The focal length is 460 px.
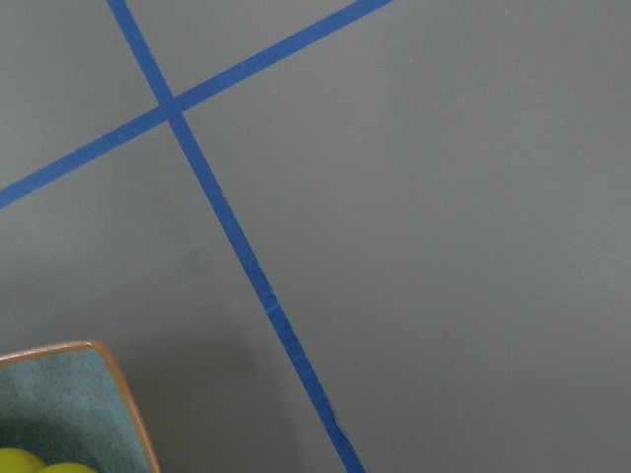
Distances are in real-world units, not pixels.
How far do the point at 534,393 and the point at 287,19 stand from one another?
27.4 cm

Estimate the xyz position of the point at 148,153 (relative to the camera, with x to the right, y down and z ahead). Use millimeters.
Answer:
(-103, -53, 282)

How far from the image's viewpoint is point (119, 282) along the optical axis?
28.5 cm

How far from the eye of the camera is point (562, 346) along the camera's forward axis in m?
0.277

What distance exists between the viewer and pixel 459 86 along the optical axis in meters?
0.276

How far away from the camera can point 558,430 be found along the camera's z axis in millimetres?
278

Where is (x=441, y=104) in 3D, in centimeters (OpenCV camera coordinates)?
(7.6, -8.1, 27.7)

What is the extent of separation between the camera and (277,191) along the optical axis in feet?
0.921

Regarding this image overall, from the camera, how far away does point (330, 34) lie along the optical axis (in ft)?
0.912

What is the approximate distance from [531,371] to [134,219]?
0.856 feet

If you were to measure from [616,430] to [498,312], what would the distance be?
4.01 inches

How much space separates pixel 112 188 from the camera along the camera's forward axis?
284 mm

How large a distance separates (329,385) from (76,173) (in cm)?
20.5

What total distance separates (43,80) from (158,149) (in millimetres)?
84

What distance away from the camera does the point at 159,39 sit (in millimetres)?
281

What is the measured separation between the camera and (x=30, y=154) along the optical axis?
285mm

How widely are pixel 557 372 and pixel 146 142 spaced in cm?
28.8

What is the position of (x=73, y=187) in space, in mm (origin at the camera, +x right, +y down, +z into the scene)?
(-150, -32, 284)
